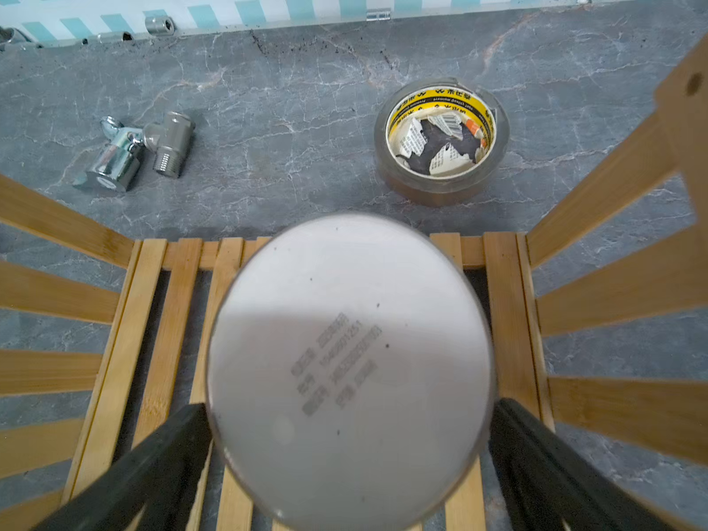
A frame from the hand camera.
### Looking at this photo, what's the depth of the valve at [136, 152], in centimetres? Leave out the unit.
26.9

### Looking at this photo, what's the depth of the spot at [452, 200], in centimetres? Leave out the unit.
22.9

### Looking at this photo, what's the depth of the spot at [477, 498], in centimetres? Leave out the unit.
16.3

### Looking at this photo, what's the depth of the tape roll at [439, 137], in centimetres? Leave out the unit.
23.6

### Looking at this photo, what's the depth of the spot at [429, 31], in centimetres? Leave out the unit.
28.8

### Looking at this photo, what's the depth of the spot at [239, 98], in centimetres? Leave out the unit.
28.9

